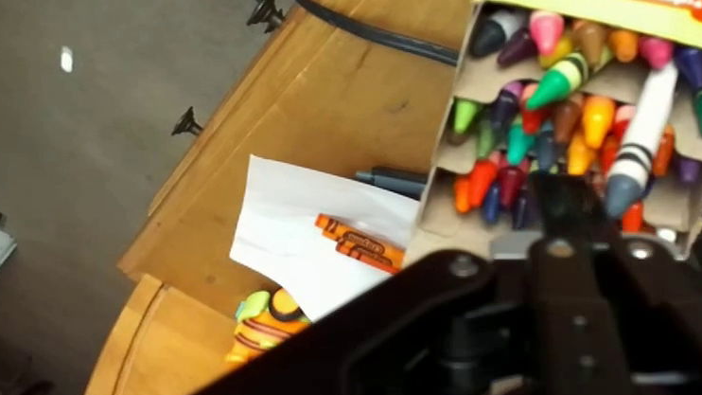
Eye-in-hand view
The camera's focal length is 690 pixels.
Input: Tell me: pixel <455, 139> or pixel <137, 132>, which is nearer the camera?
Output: Pixel <455, 139> is closer.
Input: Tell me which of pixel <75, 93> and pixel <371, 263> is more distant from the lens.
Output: My answer is pixel <75, 93>.
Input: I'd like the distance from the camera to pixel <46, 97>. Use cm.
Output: 204.2 centimeters from the camera.
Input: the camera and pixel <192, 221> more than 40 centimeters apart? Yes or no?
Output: Yes
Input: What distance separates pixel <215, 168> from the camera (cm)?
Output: Roughly 46.9 centimeters from the viewpoint.
